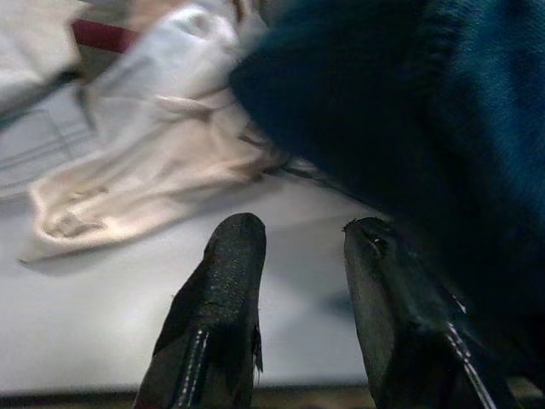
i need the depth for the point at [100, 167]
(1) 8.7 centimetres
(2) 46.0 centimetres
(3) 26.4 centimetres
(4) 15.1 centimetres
3

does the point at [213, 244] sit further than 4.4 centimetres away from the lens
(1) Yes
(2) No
1

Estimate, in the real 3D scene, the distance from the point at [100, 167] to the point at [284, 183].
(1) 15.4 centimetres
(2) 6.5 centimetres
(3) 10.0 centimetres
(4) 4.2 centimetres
1

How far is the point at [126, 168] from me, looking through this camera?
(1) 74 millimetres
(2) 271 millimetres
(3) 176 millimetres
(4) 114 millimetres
2

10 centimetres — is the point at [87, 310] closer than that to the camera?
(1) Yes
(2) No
2

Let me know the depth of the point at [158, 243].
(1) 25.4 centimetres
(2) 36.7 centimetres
1

